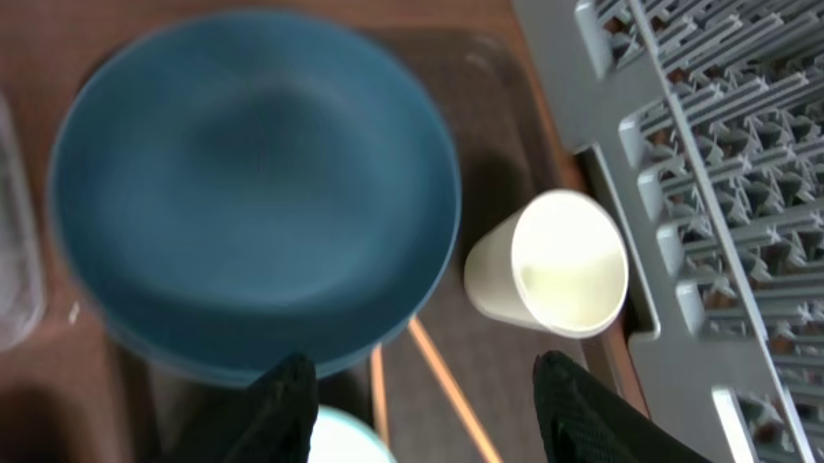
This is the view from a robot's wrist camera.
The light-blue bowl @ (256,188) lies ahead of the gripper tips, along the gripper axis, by 0.18 m.
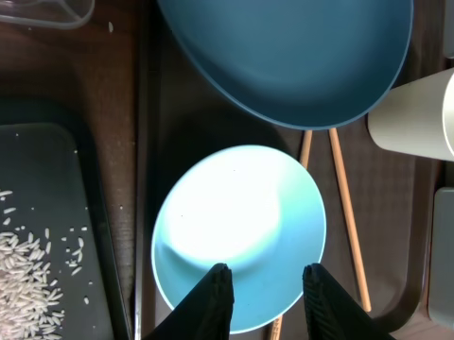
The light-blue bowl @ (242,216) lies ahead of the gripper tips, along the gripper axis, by 0.12 m.
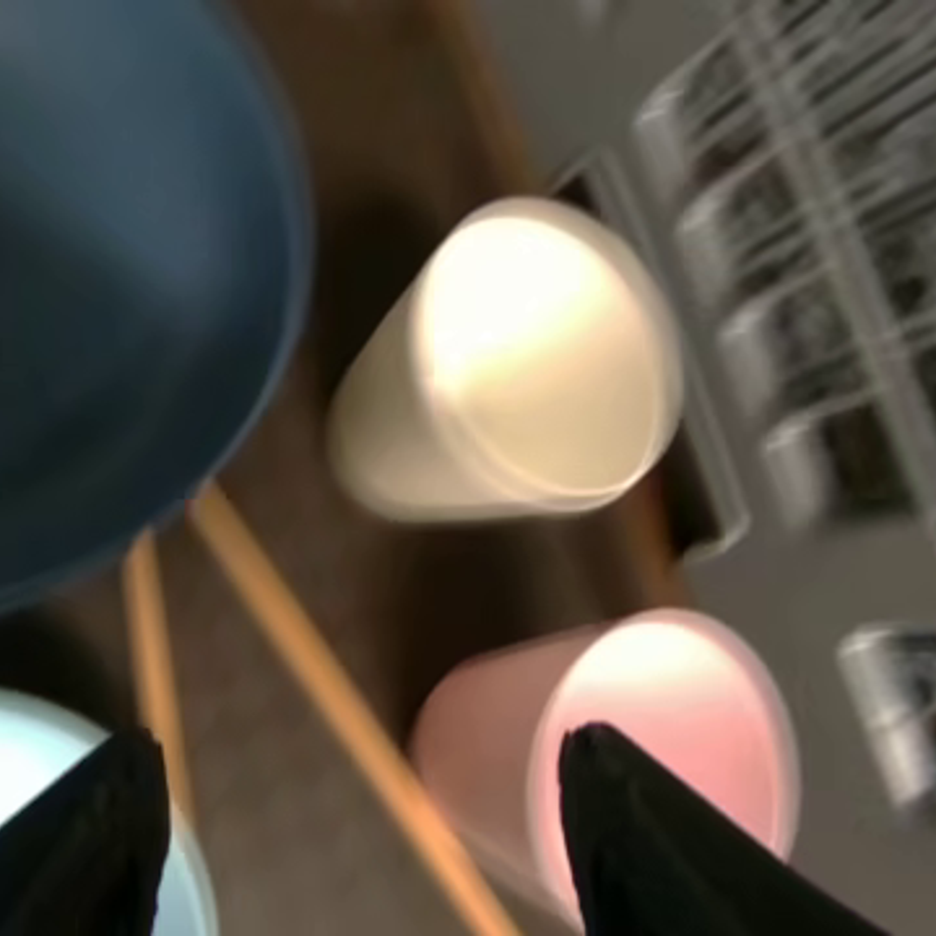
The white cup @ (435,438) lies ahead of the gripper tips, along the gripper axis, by 0.11 m.
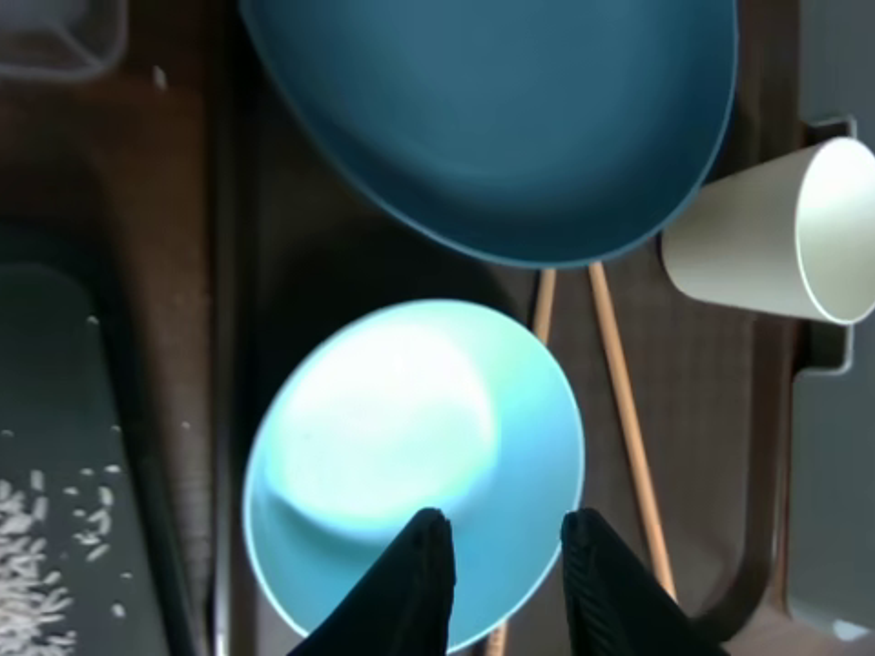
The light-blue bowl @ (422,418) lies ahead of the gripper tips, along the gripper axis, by 0.12 m.
